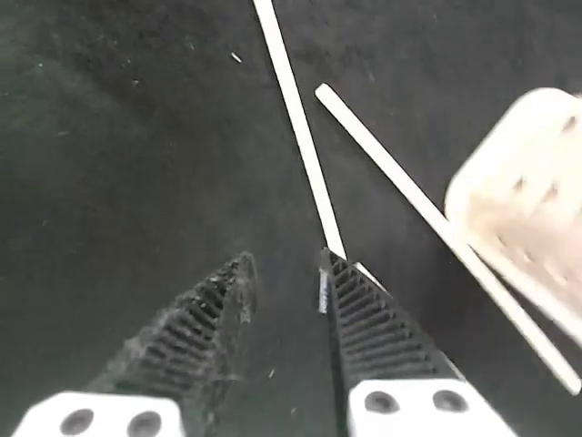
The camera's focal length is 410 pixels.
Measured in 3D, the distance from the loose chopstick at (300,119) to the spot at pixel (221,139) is 1.2in.
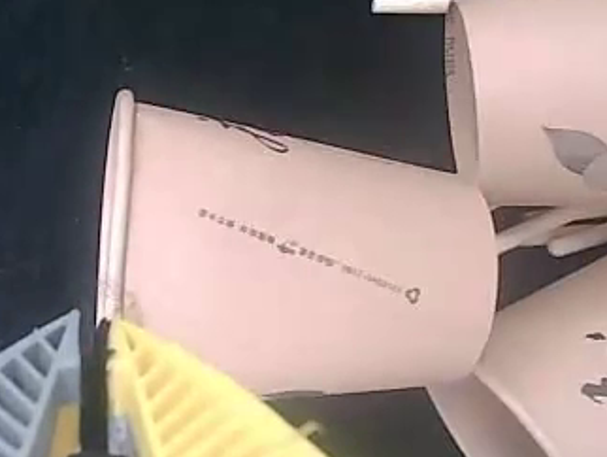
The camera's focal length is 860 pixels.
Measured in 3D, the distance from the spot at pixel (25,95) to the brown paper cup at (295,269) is 3.8in.
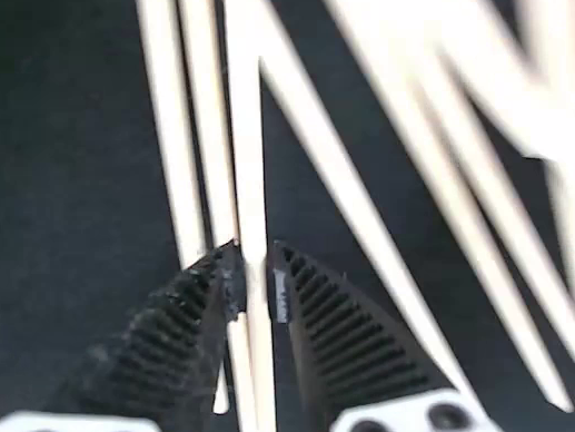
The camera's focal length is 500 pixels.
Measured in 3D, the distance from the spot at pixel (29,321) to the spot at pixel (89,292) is 0.8in.
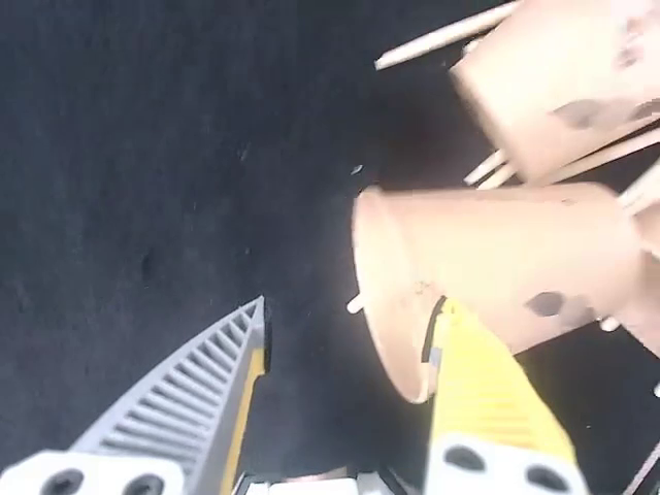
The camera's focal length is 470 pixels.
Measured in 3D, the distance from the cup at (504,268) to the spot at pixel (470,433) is 3.3in.
